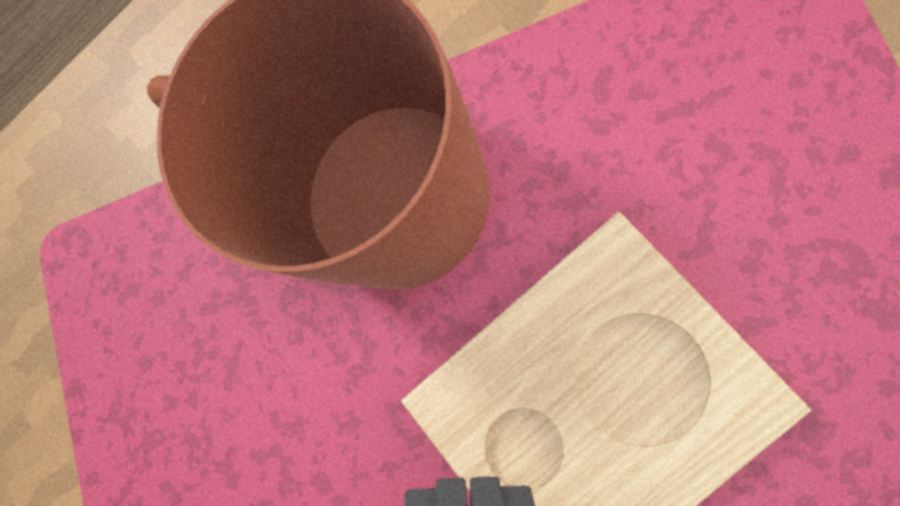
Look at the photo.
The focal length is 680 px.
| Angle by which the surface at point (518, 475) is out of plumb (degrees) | 90 |
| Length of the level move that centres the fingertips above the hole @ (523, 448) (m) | 0.004 |
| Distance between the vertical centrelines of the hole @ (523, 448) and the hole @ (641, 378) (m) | 0.052 |
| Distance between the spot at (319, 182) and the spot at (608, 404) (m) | 0.155 |
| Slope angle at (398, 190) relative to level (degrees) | 0 |
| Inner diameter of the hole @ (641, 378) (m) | 0.050 |
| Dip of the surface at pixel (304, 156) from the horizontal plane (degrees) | 85 |
